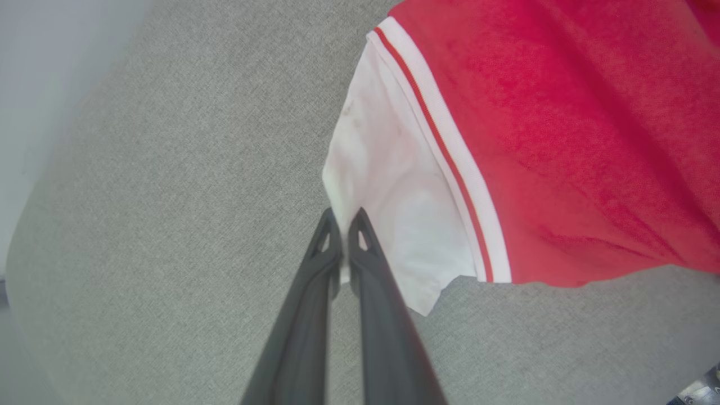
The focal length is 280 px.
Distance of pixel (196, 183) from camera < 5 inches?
Nope.
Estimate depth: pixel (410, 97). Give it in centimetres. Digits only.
16.0
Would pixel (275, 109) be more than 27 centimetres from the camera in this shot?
Nope.
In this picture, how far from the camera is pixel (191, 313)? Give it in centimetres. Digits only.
20.9
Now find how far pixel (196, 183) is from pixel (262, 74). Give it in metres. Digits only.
0.095
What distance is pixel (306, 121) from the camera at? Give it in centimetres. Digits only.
18.5
